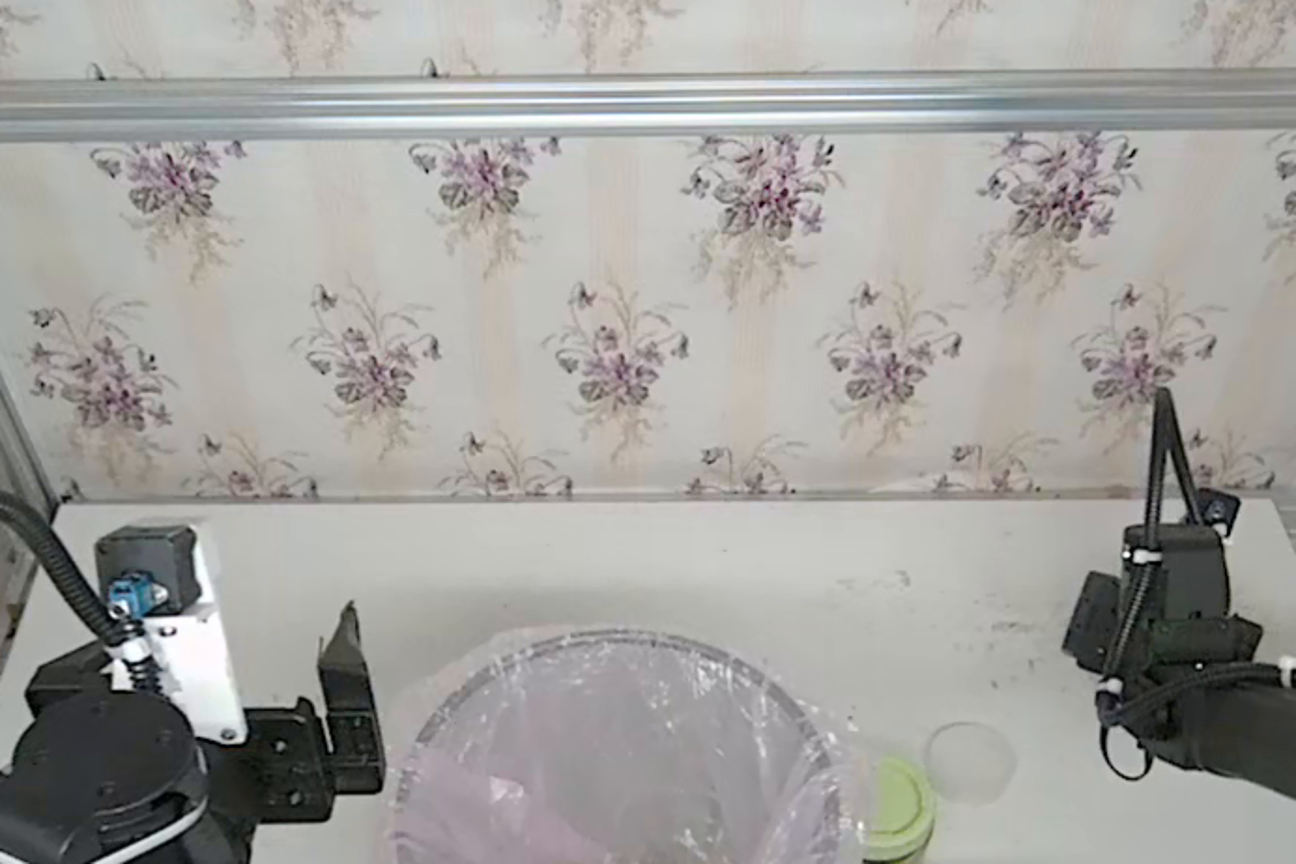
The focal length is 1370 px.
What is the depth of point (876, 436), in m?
1.236
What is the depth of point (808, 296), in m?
1.128
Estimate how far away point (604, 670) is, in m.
0.784
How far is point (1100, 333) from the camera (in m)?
1.168
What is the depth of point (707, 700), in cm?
77.4
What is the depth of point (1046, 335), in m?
1.167
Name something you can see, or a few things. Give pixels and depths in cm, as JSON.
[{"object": "green lid bean jar", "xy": [906, 805], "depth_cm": 91.3}]
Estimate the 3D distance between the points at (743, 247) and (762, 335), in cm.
8.4
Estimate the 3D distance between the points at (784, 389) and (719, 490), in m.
0.120
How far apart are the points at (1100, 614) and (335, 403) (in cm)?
66.3
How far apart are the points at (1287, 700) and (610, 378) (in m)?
0.649
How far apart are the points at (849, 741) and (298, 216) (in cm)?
62.7
